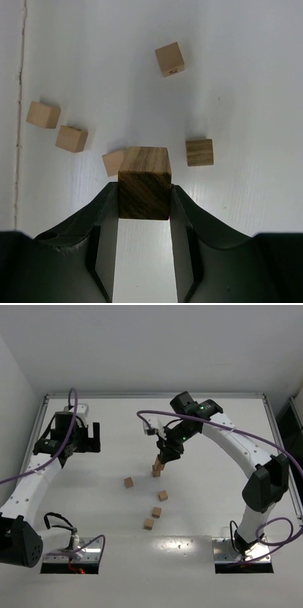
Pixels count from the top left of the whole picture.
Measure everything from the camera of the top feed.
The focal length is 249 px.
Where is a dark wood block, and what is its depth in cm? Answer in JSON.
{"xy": [144, 180], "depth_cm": 13.6}
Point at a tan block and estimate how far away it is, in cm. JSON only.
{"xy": [112, 163], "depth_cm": 32.5}
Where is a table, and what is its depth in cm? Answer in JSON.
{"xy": [269, 88], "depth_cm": 32.3}
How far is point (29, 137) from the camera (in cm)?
36.6
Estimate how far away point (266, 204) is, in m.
0.34
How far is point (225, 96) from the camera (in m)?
0.33
